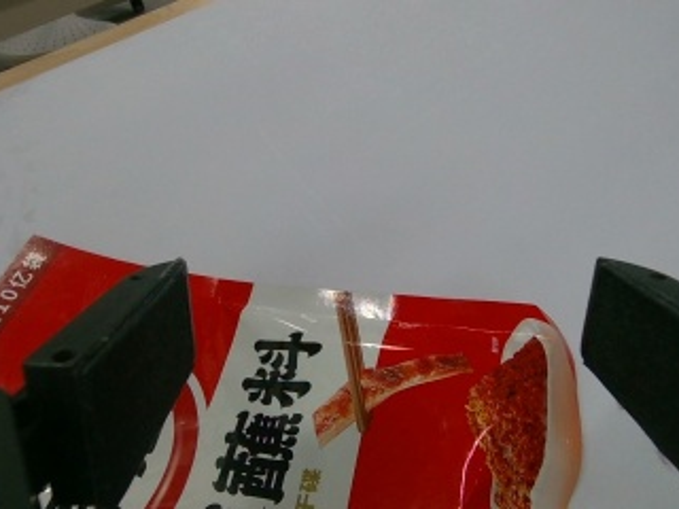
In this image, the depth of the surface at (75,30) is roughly 155.2 cm.
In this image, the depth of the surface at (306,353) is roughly 15.8 cm.
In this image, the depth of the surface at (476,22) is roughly 31.2 cm.
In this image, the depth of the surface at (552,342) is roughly 14.9 cm.
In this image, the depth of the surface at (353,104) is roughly 26.8 cm.
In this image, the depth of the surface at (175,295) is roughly 8.9 cm.
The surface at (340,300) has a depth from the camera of 17.4 cm.
